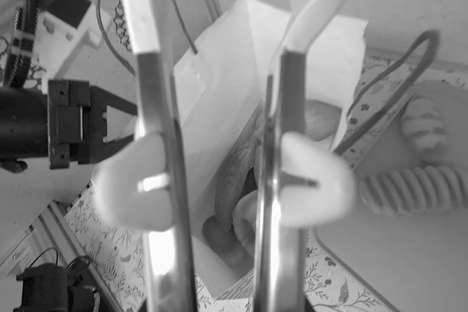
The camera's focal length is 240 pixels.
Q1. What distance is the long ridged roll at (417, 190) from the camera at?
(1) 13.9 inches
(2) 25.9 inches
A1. 1

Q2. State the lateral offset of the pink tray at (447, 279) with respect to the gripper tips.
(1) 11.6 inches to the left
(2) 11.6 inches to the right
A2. 2

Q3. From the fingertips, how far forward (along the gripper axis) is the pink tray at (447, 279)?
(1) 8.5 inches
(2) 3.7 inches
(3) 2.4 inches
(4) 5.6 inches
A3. 4

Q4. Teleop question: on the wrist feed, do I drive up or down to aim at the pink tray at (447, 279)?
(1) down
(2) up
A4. 1

